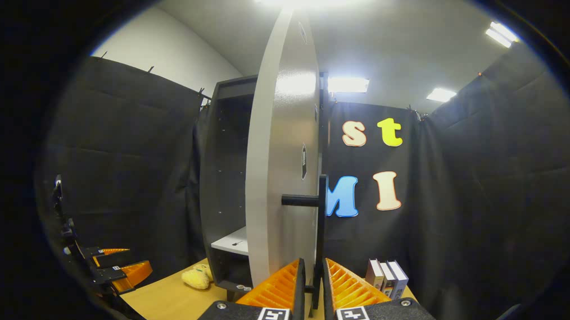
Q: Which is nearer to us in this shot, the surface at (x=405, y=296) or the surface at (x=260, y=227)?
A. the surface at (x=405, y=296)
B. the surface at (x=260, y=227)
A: B.
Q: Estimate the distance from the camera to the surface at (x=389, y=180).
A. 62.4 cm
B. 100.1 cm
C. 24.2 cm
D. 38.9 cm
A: B.
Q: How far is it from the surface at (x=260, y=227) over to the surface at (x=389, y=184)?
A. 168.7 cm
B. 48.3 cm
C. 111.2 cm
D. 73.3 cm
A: C.
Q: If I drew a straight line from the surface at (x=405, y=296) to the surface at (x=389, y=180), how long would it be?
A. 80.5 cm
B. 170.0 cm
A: A.
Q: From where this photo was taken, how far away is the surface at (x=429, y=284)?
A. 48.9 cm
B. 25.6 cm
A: A.
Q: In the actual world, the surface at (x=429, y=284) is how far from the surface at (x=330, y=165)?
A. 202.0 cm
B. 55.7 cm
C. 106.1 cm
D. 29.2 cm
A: C.
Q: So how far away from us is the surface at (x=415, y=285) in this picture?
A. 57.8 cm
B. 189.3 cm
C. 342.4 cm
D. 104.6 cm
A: A.
